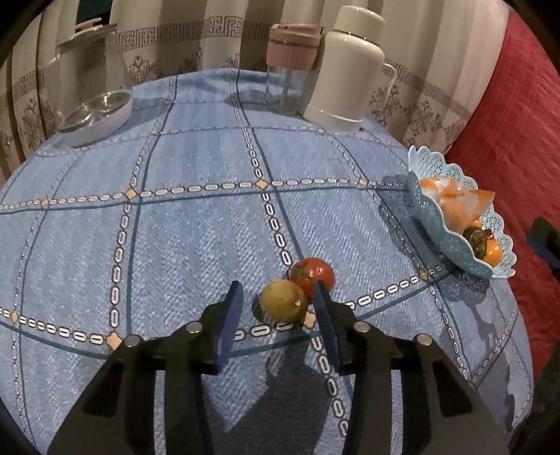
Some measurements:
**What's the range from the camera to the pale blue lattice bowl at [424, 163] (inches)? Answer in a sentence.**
The z-distance from the camera to the pale blue lattice bowl at [424, 163] is 10 inches.

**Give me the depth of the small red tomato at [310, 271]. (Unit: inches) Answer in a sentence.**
The camera sees the small red tomato at [310, 271] at a depth of 5 inches.

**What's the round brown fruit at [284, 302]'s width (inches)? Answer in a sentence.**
The round brown fruit at [284, 302] is roughly 1 inch across.

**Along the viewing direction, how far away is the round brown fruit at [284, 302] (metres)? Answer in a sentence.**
The round brown fruit at [284, 302] sits 0.11 metres from the camera.

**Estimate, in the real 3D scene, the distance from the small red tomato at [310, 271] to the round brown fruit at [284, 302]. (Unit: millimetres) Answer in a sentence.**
In the real scene, the small red tomato at [310, 271] and the round brown fruit at [284, 302] are separated by 28 millimetres, point to point.

